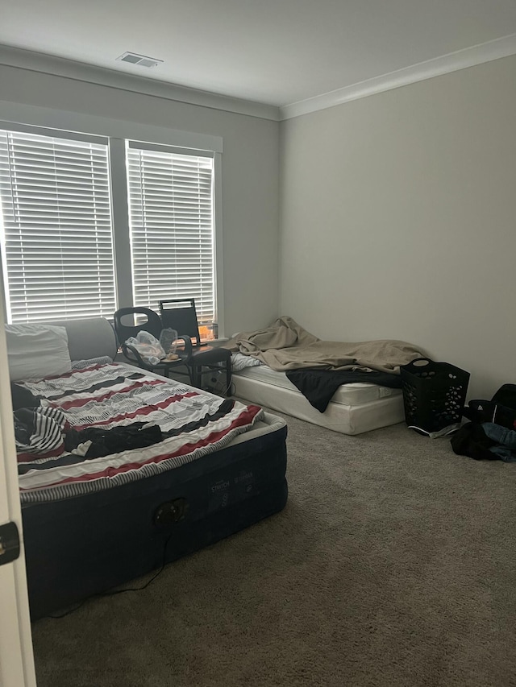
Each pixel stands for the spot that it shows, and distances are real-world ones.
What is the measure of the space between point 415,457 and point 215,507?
1.59 meters

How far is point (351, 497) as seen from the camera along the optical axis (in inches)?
111

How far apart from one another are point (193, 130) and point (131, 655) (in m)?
4.28

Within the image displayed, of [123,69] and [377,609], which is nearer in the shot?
[377,609]

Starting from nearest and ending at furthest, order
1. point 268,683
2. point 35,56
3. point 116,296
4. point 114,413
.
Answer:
point 268,683 < point 114,413 < point 35,56 < point 116,296

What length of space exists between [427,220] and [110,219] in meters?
2.67

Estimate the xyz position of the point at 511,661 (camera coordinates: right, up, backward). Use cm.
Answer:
(83, -105, -170)

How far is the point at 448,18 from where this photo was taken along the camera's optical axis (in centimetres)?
323

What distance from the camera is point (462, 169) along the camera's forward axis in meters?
3.97

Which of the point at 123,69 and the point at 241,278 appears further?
the point at 241,278

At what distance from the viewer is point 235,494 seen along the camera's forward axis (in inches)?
94.2

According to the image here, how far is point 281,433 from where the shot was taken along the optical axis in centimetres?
260

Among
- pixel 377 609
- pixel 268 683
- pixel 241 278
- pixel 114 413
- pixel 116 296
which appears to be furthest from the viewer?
pixel 241 278

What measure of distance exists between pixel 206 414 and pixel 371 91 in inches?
132

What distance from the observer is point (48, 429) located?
229 centimetres

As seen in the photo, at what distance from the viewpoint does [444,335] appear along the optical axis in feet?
13.8

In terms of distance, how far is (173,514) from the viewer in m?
2.16

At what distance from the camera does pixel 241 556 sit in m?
2.26

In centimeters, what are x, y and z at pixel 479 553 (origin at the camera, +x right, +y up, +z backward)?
(98, -93, -229)

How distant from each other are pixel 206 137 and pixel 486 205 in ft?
8.40

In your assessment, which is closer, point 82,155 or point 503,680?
point 503,680

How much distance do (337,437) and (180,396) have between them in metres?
1.24

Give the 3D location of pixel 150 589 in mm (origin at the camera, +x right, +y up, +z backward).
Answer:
(-427, -980, -2049)
